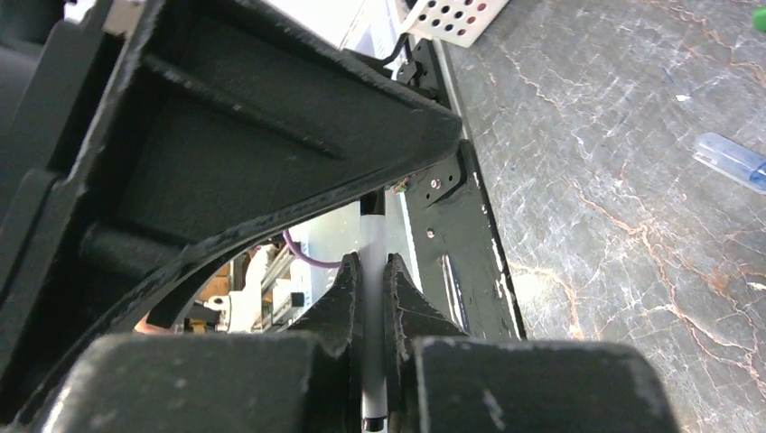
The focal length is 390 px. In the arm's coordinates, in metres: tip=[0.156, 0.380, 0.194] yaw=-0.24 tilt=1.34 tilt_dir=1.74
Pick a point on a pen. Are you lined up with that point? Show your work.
Pen: at (372, 237)
Going straight down, the gripper lands at: (632, 278)
Offset right in the picture ≈ 0.022 m (as if seen from straight overhead; perspective puts the point's pixel left of the landing spot)
Offset up in the picture ≈ 0.004 m
Picture right, in the arm's axes = (cos(yaw), sin(yaw)) = (cos(-0.24), sin(-0.24)) = (0.971, -0.238)
Picture up, in the arm's axes = (-sin(yaw), cos(yaw)) = (0.238, 0.971)
Move = offset right × picture right + offset up × picture up = 0.022 × (0.971, -0.238) + 0.004 × (0.238, 0.971) = (0.022, -0.001) m
New position = tip + move = (0.156, 0.380) + (0.022, -0.001) = (0.178, 0.379) m
Distance to move = √(0.022² + (-0.001)²) = 0.022 m
Lined up (within 0.02 m)? 0.022 ≥ 0.02, so no
